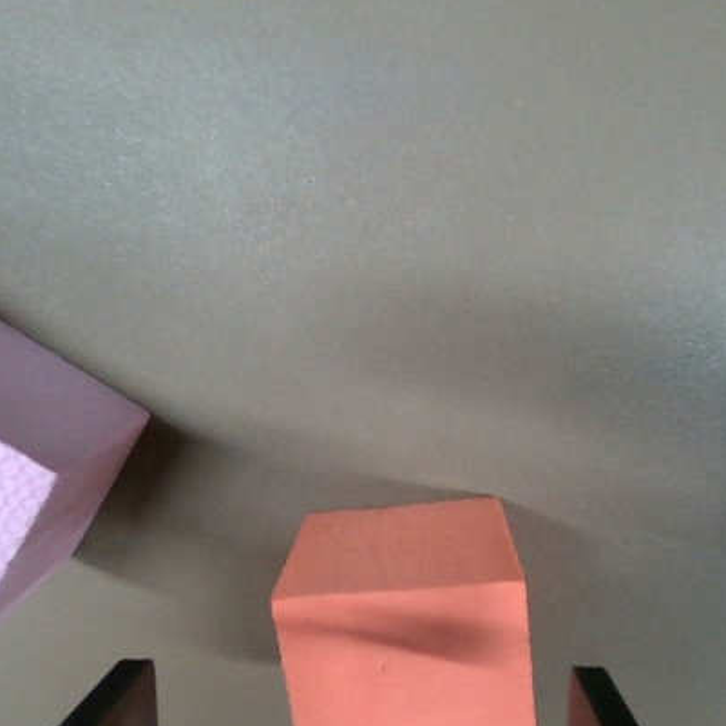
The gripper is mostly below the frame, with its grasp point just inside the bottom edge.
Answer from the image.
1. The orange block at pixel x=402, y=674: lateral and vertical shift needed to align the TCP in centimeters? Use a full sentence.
The end effector points straight at the orange block at pixel x=402, y=674 after shifting 0.9 centimeters right and 0.1 centimeters up.
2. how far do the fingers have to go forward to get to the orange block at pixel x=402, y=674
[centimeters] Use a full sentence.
The fingertips would draw level with the orange block at pixel x=402, y=674 after a forward move of 1.3 centimeters.
